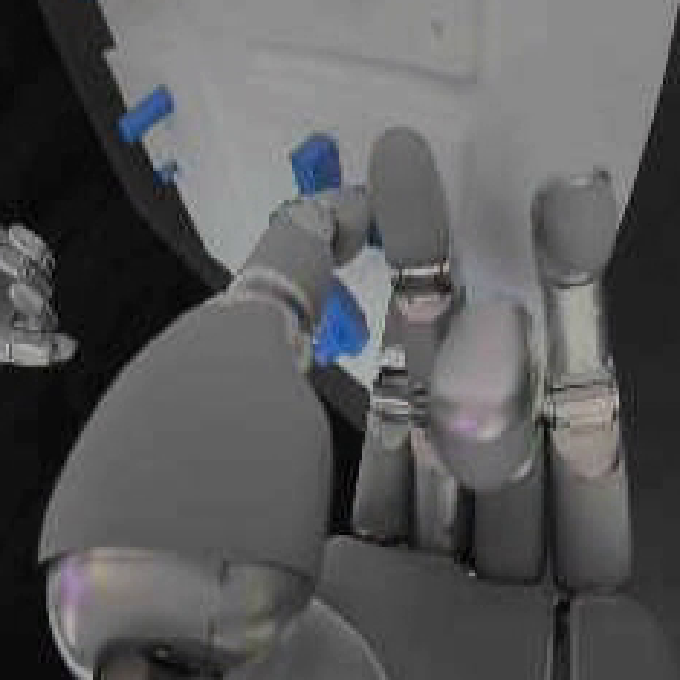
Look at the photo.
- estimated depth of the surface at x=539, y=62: 0.086 meters
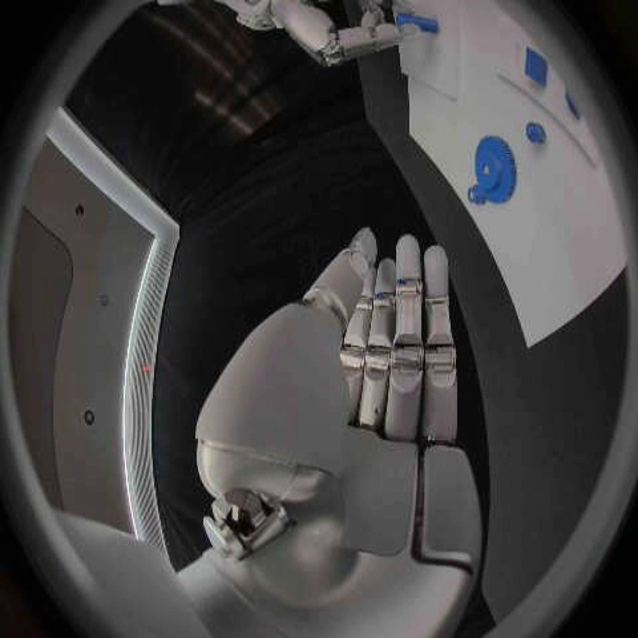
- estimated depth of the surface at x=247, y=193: 1.137 meters
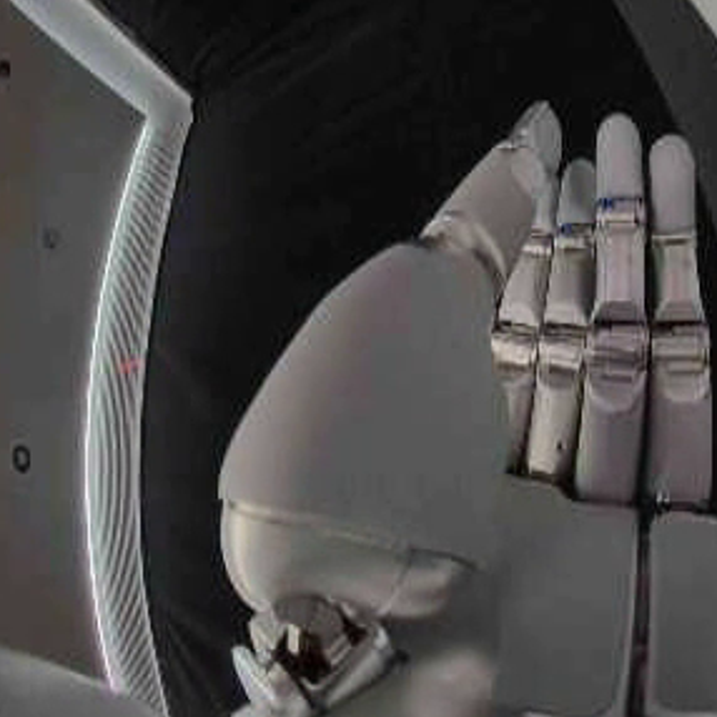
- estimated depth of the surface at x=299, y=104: 1.058 meters
